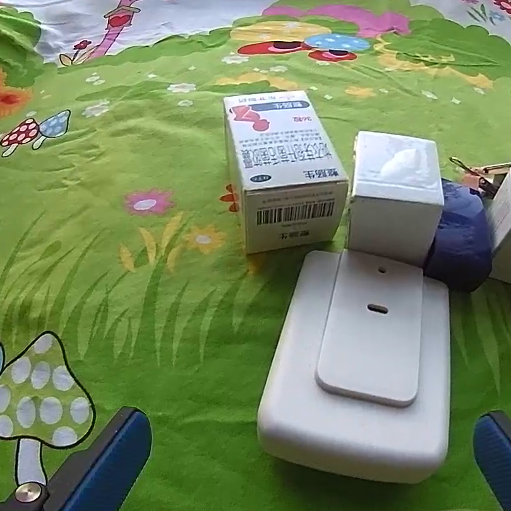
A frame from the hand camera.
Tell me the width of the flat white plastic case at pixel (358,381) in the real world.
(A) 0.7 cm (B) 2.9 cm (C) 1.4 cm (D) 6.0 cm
(D)
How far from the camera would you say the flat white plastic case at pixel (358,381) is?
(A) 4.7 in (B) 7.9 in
(A)
